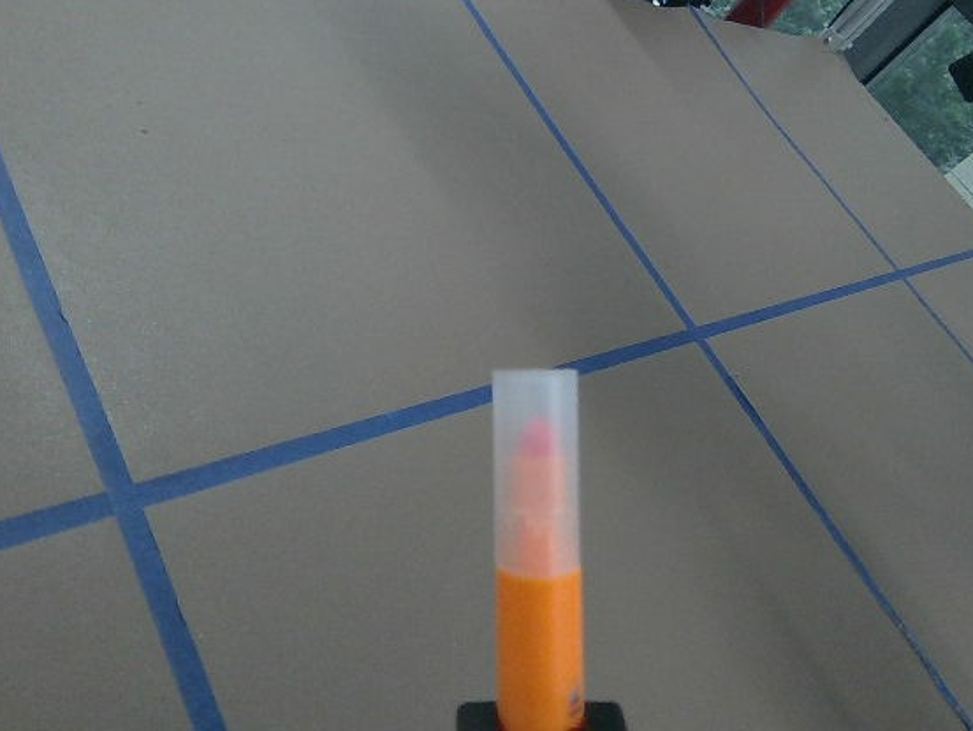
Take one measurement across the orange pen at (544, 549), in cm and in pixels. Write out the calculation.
Real span ≈ 1.5 cm
Edge pixels: (495, 550), (580, 549)
Span in pixels = √((580 − 495)² + (550 − 549)²) = 85 px
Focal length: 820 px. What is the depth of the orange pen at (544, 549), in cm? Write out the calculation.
Depth = focal length × real span / span in pixels = 820 × 1.5 / 85 = 14.5 cm
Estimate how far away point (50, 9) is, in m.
0.428
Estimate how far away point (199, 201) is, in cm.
40.4
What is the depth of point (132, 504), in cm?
30.0
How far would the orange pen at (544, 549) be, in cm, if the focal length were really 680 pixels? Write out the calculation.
Depth = focal length × real span / span in pixels = 680 × 1.5 / 85 = 12.0 cm
